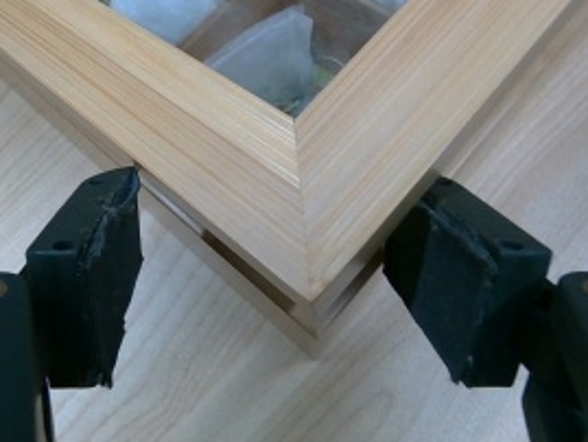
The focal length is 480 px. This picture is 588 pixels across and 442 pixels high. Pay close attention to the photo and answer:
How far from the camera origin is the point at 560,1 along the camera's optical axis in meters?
0.099

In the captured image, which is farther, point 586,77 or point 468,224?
point 586,77

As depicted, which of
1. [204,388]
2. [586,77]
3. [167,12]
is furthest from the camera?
[586,77]

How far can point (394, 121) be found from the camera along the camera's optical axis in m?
0.093

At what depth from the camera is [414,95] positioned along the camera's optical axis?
3.72 inches

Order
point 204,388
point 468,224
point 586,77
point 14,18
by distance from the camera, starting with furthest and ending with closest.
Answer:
point 586,77 > point 204,388 > point 14,18 > point 468,224

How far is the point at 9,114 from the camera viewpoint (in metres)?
0.216

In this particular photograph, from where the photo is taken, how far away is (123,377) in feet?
0.568

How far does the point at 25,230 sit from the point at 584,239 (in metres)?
0.222

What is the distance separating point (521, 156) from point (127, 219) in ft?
0.536

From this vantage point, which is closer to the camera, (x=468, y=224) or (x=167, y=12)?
(x=468, y=224)

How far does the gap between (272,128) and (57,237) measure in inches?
1.78

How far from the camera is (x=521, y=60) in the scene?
9.5 centimetres

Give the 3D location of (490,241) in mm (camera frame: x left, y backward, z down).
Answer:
(-31, -80, 3)

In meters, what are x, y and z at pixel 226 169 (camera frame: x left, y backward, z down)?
(0.013, -0.092, -0.010)

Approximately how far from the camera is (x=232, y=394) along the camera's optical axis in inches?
6.70

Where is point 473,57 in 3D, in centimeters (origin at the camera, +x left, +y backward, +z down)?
(-3.4, -9.6, -3.2)

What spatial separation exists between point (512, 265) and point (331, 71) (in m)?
0.111

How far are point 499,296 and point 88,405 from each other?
152mm

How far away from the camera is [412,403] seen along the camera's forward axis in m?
0.168

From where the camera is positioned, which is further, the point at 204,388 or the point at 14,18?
the point at 204,388

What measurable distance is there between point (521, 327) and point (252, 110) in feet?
0.202

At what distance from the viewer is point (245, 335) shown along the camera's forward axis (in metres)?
0.177
